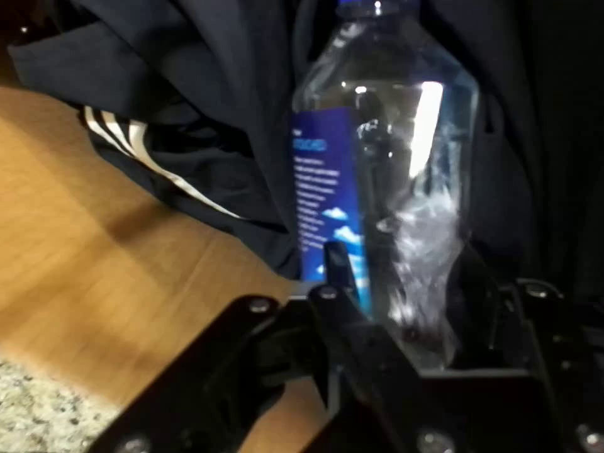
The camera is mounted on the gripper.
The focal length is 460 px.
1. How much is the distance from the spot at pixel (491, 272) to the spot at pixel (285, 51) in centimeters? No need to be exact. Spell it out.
eleven centimetres
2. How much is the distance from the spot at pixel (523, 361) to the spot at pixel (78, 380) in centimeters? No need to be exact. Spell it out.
twelve centimetres
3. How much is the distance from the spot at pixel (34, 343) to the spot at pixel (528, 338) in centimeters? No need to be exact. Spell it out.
fourteen centimetres
